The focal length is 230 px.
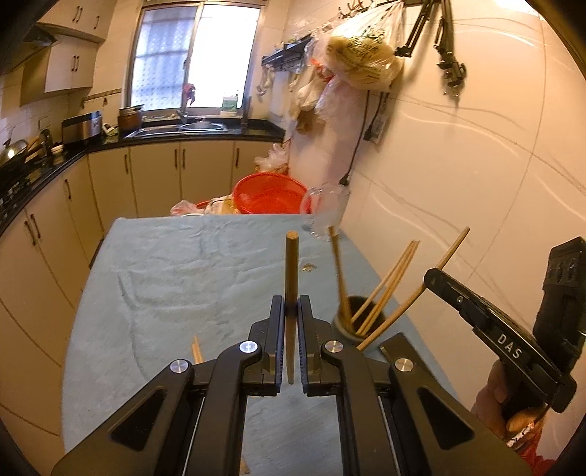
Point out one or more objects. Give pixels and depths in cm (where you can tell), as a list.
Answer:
- red basket [271, 194]: 110.4 cm
- wooden chopstick [291, 271]: 10.5 cm
- tiled wall [458, 190]: 41.3 cm
- dark grey holder cup [350, 324]
- clear glass jug [328, 212]

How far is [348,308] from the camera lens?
1.047ft

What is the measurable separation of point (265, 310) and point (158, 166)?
1362 millimetres

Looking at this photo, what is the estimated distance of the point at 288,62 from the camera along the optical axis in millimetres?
1226

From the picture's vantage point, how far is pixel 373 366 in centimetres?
6.9

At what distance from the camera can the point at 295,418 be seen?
0.828 ft

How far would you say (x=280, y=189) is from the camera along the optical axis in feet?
3.61

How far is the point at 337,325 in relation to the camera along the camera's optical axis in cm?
30.9

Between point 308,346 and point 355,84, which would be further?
point 355,84

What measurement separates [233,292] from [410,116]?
0.65 meters

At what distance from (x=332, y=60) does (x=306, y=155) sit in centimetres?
66.2

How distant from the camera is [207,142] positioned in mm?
1297

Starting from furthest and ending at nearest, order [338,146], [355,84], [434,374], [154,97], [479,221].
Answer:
1. [154,97]
2. [338,146]
3. [355,84]
4. [479,221]
5. [434,374]

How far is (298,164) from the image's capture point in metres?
1.26

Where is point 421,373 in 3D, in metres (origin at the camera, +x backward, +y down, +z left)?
(-0.058, 0.044, -0.044)

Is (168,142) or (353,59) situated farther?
(168,142)

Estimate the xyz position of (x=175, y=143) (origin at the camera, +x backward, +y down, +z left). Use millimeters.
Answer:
(-1219, -653, 750)

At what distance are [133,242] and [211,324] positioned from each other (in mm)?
316
